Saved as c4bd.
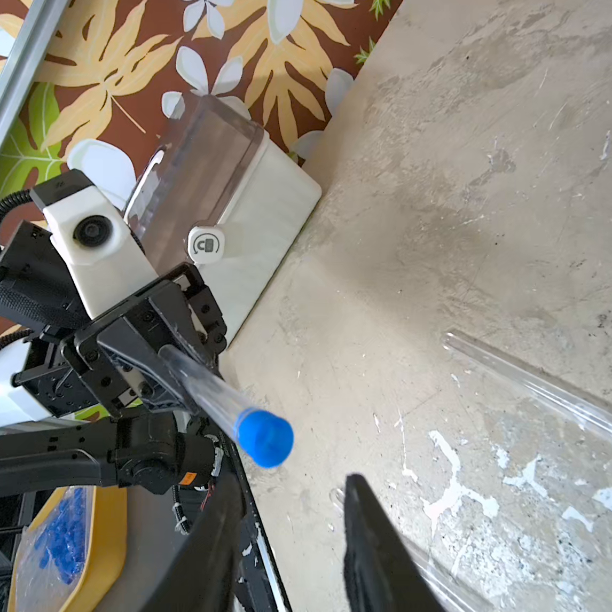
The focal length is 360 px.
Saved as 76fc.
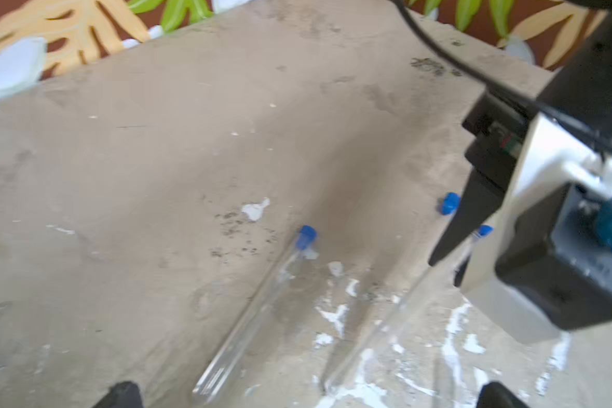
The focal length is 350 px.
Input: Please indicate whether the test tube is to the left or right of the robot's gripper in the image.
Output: Left
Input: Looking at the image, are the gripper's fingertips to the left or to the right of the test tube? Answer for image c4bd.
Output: Left
